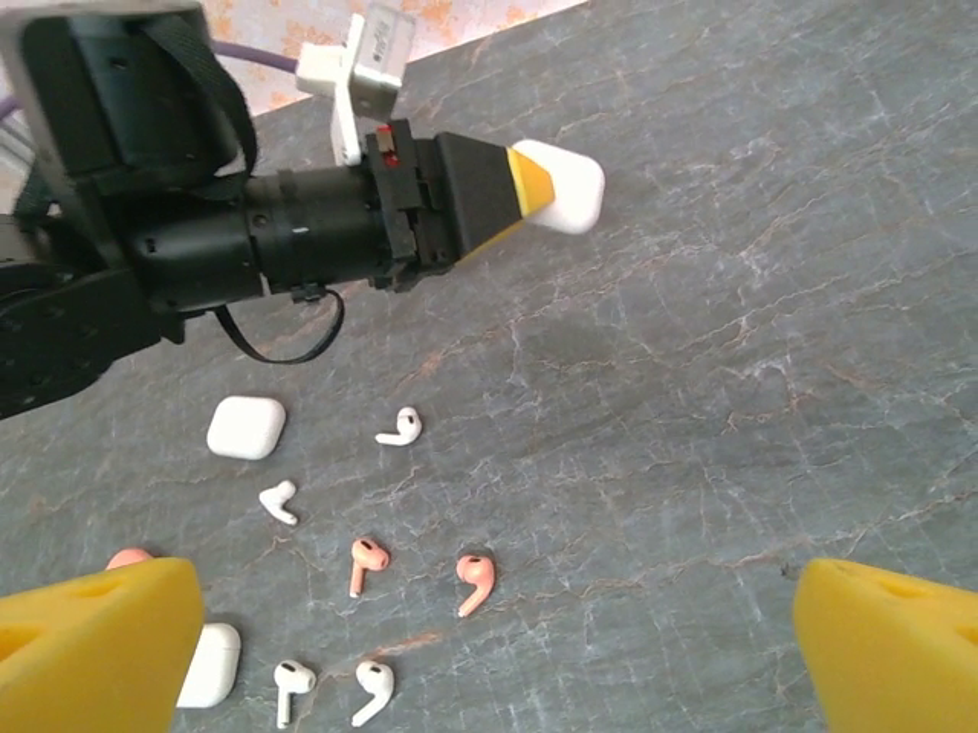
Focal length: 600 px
Query: How far ahead along the tool axis is the white earbud at pixel (375, 675) from the TCP? Roughly is fine.
Result: roughly 14 centimeters
Query: Would you need to slide right to line up with the white earbud at pixel (375, 675)? Yes or no?
Result: no
